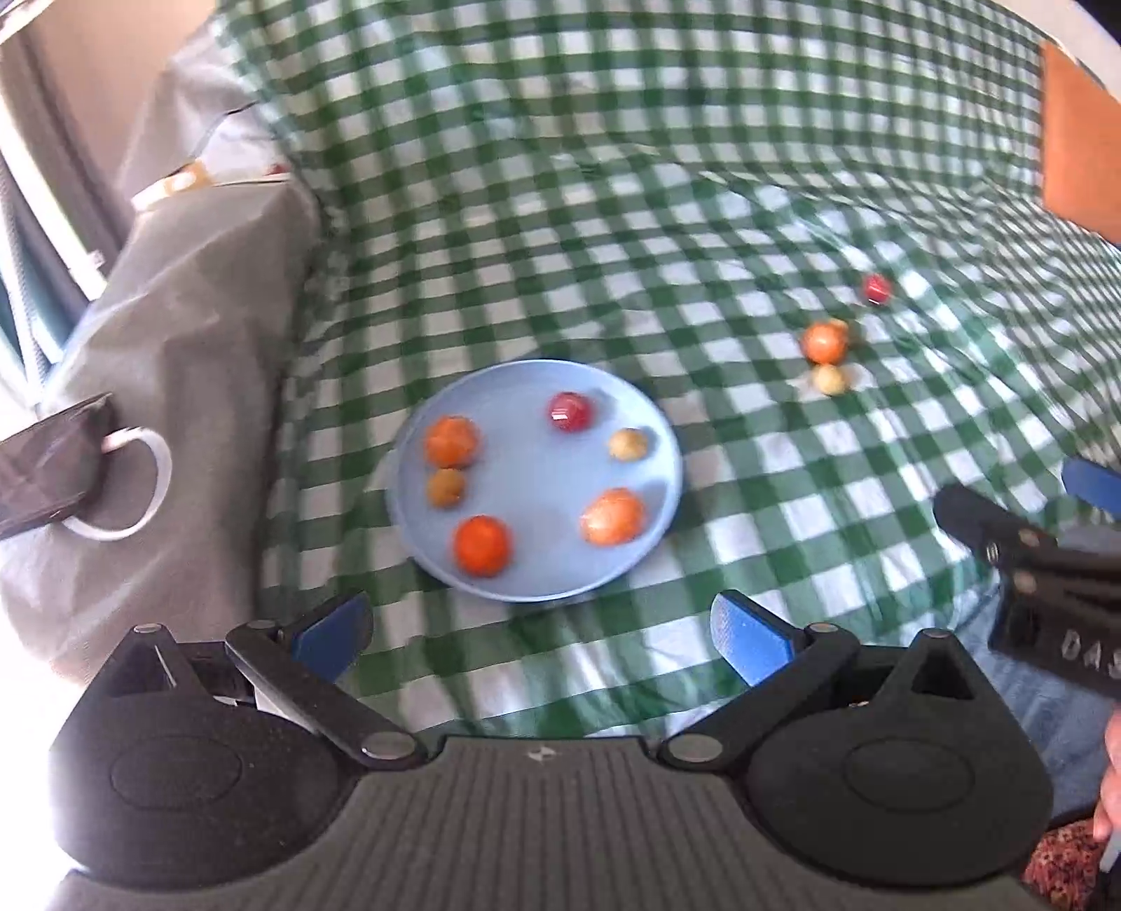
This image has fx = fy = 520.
1. how wide the light blue plate is?
19.8 cm
2. What is the depth value of the grey cover?
30.0 cm
